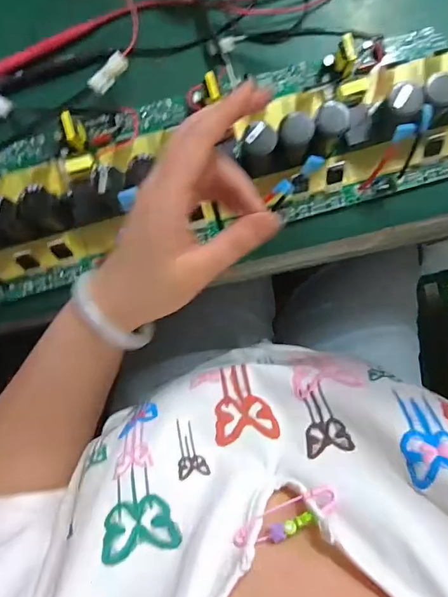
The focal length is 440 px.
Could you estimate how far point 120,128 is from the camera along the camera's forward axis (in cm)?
40.1

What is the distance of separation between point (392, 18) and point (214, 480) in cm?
42.4

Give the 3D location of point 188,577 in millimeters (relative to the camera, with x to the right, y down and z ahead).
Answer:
(-17, 134, 212)

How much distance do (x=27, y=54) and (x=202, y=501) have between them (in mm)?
412

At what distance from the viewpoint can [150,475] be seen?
0.829ft

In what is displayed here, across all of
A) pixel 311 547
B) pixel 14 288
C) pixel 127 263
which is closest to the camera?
pixel 311 547

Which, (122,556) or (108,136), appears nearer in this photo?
(122,556)

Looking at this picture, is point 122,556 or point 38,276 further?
point 38,276

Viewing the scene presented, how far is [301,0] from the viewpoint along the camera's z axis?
0.406m

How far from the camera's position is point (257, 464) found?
0.265 metres

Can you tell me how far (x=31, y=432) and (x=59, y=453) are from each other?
27 millimetres

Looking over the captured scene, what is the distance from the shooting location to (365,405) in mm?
267

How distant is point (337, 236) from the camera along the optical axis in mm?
433

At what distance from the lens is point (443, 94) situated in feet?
1.160

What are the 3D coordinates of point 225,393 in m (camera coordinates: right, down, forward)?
(0.001, 0.064, 0.297)

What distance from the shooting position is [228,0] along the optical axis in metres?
0.399

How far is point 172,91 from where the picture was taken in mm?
417

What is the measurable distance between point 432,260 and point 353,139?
0.919 m

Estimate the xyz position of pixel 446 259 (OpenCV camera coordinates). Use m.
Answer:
(0.588, -0.103, 1.160)

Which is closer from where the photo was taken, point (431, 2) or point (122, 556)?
point (122, 556)

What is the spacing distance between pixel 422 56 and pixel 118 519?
0.436m

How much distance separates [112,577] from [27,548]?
0.081 m

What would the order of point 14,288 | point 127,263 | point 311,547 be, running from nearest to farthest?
point 311,547
point 127,263
point 14,288
